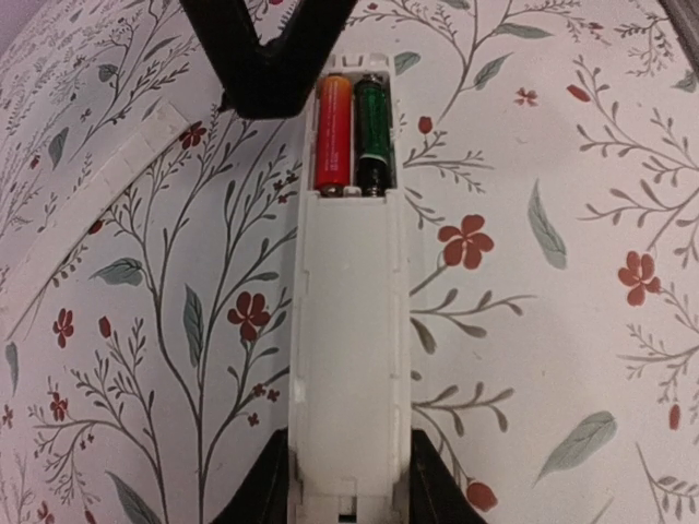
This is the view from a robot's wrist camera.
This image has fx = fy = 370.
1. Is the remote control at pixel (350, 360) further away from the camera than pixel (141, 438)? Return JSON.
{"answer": false}
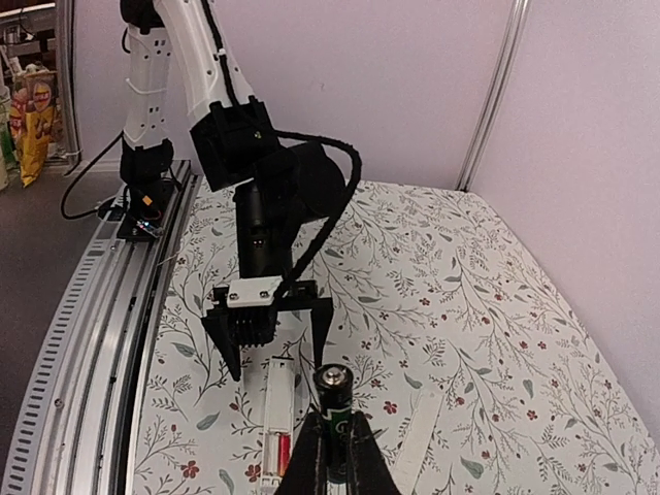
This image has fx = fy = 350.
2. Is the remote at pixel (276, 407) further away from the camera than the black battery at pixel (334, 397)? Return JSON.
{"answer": true}
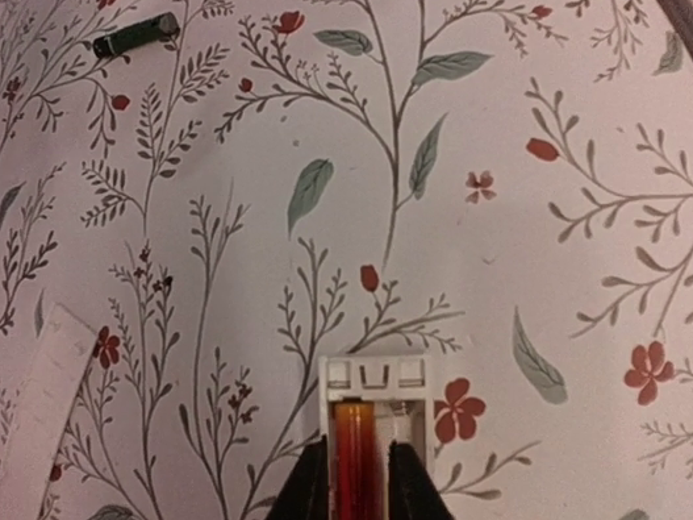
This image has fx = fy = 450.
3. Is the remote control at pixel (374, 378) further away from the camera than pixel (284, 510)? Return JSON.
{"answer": true}
